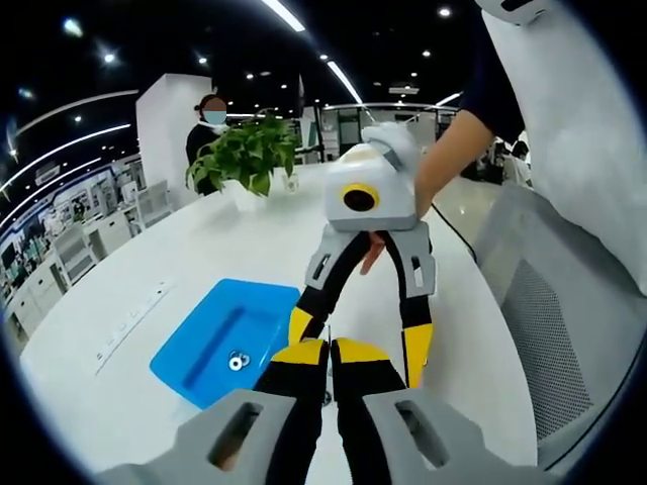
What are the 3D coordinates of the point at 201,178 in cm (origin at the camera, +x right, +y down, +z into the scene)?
(-37.4, -19.3, 53.3)

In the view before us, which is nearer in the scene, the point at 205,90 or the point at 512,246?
the point at 512,246

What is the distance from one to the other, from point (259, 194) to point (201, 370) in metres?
0.528

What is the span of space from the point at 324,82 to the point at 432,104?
3.036m

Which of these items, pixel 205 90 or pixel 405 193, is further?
pixel 205 90

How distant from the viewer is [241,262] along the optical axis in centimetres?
40.4

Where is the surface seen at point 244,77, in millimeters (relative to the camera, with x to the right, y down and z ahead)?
(-1669, -3303, 3046)

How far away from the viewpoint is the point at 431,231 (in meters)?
0.444

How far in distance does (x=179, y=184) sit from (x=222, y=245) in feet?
8.986

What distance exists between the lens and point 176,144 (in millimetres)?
2190

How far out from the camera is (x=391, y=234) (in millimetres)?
171

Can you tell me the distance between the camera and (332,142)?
206.51 inches

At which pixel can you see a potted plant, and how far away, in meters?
(248, 156), 0.555 meters

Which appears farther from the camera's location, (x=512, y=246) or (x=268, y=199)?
(x=268, y=199)

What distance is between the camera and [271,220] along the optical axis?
0.597 meters

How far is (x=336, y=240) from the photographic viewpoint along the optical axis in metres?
0.194

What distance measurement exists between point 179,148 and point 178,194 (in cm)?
68.0

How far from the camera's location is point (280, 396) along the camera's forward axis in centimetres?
5.4
